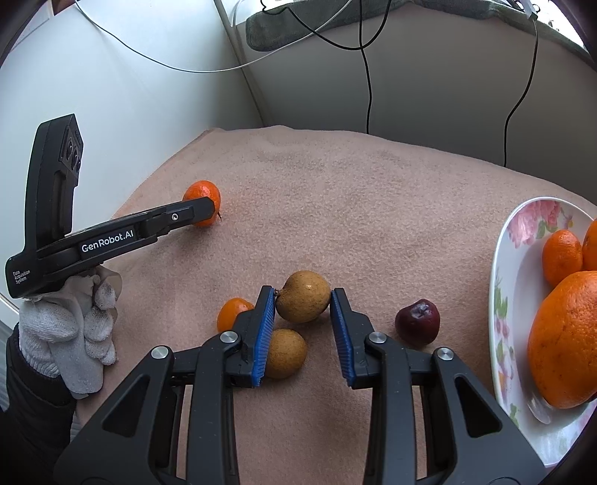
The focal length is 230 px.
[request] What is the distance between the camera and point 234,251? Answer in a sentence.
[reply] It's 17.6 cm away.
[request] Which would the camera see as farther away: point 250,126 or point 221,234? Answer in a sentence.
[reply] Point 250,126, it's more distant.
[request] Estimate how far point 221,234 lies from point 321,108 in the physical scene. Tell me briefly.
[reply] About 31.8 cm, straight-line.
